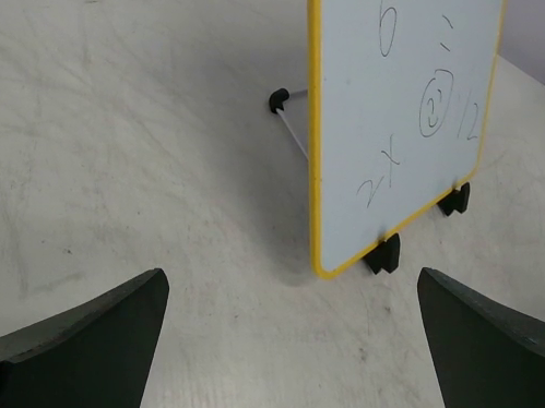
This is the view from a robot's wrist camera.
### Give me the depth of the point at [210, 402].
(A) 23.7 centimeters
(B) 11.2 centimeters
(A)

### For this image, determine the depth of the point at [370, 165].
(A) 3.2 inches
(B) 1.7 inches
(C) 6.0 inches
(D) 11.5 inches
(D)

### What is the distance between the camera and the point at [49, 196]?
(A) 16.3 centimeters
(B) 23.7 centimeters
(B)

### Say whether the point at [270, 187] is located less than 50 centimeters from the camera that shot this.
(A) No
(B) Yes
(B)

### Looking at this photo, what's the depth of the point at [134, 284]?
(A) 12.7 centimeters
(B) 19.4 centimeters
(A)

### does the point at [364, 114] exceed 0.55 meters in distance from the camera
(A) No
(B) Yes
(A)

